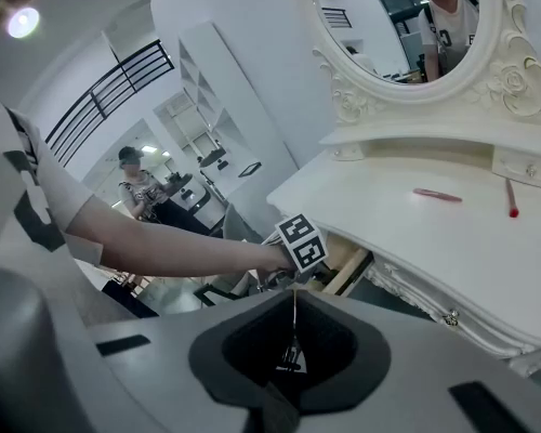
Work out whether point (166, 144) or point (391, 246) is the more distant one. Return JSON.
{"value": "point (166, 144)"}

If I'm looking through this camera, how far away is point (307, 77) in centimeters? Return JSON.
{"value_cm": 57.8}

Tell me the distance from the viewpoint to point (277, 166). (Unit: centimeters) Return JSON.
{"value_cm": 123.9}

